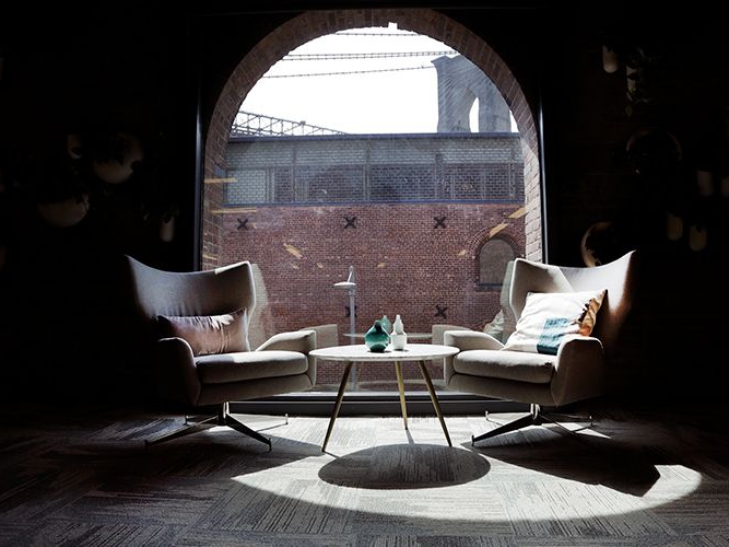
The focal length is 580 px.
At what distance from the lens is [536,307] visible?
10.4ft

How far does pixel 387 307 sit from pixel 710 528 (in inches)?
251

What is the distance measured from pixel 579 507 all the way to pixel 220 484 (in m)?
1.33

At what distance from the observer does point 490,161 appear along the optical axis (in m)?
7.99

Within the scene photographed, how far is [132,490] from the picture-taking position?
7.09 ft

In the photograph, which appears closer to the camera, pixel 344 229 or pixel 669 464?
pixel 669 464

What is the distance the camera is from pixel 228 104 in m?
4.27

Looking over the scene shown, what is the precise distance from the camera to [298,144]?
23.0 feet

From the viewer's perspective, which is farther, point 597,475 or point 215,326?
point 215,326

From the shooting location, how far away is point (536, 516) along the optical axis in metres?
1.87

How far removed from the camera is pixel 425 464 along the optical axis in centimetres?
251

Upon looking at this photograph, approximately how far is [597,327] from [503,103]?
247cm

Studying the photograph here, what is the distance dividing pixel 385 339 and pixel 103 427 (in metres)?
1.72

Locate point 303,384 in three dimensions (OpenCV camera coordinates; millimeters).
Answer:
(-325, 589, 3057)

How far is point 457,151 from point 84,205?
5314 millimetres

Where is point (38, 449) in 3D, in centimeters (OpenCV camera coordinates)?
(-157, 85, 277)

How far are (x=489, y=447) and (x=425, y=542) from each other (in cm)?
125

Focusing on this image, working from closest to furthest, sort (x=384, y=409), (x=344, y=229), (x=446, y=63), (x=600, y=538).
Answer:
(x=600, y=538) → (x=384, y=409) → (x=446, y=63) → (x=344, y=229)

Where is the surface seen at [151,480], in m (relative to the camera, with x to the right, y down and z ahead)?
(-0.85, 0.83, 2.29)

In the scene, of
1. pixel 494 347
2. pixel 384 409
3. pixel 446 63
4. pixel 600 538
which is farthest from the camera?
pixel 446 63

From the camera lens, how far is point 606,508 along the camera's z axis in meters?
1.95

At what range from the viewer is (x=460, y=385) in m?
2.97

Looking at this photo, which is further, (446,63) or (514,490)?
(446,63)
